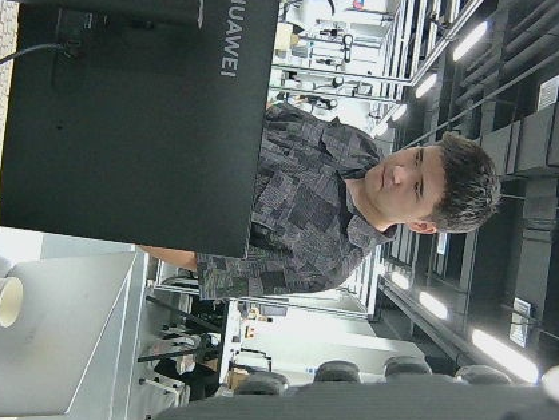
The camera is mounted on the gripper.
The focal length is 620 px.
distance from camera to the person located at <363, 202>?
112.0 centimeters.
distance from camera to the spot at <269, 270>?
110.7 centimeters.
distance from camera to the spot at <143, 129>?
76.5 centimeters.
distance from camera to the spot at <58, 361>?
84.4 centimeters.
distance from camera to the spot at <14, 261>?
96.5 centimeters.
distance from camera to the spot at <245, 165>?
75.8 centimeters.
